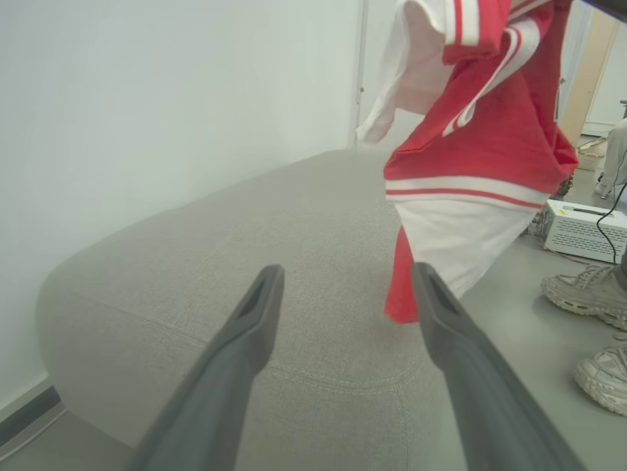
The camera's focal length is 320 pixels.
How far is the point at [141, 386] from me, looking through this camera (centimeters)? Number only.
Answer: 38.4
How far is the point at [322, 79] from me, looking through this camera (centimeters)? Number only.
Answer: 123.0
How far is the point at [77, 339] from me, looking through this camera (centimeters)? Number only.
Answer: 42.4
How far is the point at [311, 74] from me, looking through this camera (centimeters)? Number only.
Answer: 116.2
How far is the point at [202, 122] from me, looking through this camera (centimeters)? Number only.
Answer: 83.1
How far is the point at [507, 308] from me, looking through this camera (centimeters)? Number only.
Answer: 87.5
